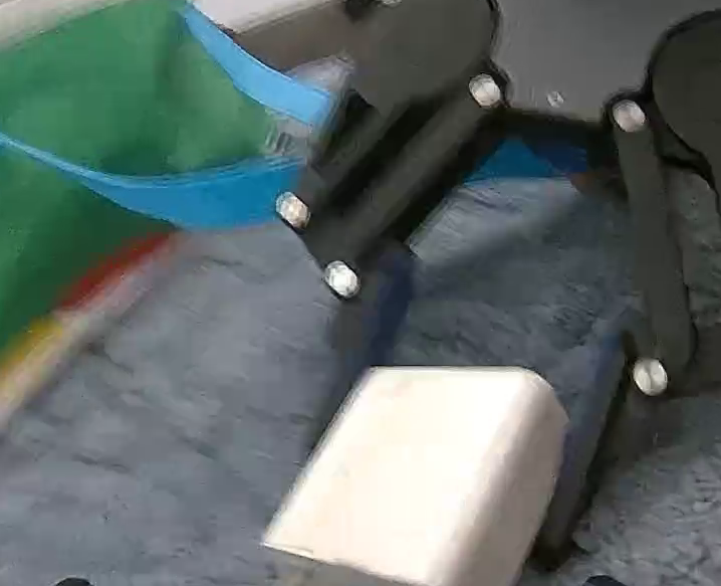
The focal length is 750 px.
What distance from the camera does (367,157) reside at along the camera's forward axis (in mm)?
175

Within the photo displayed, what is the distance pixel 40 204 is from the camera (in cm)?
26.2

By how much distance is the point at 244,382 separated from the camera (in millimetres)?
234

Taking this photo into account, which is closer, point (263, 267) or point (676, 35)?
point (676, 35)

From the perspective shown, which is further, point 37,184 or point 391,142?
point 37,184

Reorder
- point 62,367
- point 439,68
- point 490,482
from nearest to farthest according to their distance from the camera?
point 490,482 < point 439,68 < point 62,367

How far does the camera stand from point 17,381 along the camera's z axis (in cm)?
25.9

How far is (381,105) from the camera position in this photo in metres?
0.171

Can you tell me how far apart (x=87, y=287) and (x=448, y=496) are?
0.211m

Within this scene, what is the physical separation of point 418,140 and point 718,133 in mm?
68

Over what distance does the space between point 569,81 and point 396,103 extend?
4.1 cm

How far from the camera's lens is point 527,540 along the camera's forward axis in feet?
0.460

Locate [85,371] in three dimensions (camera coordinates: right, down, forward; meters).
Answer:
(-0.105, 0.028, 0.274)

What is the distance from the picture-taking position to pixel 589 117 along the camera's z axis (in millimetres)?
142

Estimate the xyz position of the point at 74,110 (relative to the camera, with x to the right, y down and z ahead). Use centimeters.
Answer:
(-10.8, -7.3, 26.8)

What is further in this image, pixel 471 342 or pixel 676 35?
pixel 471 342

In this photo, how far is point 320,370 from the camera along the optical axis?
227 millimetres

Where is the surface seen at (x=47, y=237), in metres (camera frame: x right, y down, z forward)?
(-0.118, -0.024, 0.269)

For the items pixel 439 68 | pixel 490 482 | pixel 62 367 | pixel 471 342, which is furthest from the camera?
pixel 62 367

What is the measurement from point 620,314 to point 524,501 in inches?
3.31

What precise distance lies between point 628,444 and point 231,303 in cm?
16.2

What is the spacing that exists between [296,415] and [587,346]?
8.4 cm

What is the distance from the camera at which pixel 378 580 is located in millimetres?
129
